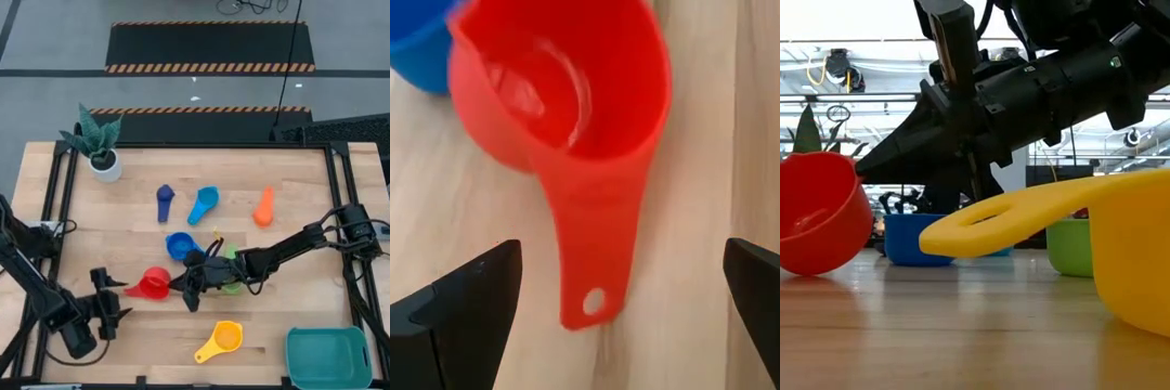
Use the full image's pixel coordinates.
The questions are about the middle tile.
(1) Approach-axis distance from fingertips to the red handle at <590, 239>, please. Report lengths in cm.
Solution: 2.1 cm.
(2) Can you confirm the jaws are lined up with the red handle at <590, 239> to within 2 cm?
Solution: Yes.
